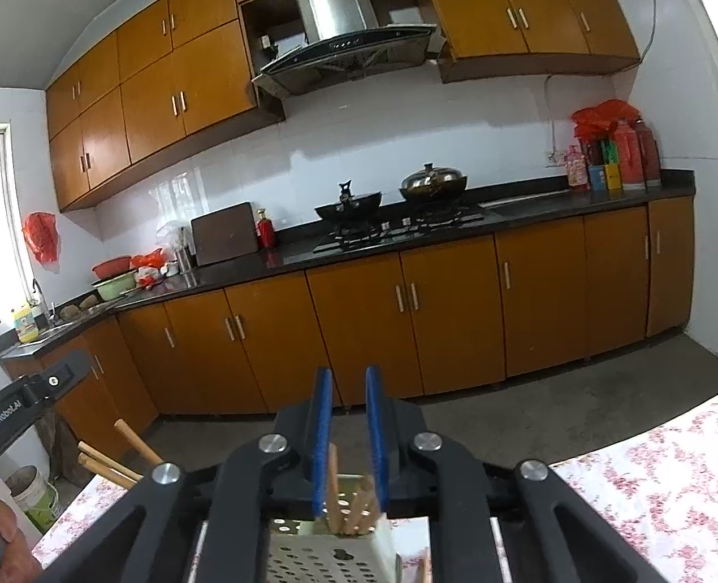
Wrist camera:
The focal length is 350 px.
Okay, the point at [591, 448] versus the point at [203, 368]: which one's closer to the camera?
The point at [591, 448]
Now find how far the point at [426, 181] is from the point at [169, 60].
Around 1.48 meters
closer to camera: the point at [339, 259] or the point at [441, 114]?
The point at [339, 259]
Can you measure the point at [591, 448] to the point at [102, 369]?
Around 2.20 meters
The point at [169, 60] — depth?
Around 1.32 meters
What's the distance from my viewpoint to the point at [102, 369]?
Around 1.39 meters
Please report the distance between the lens and the point at [426, 181].
Around 1.42 meters
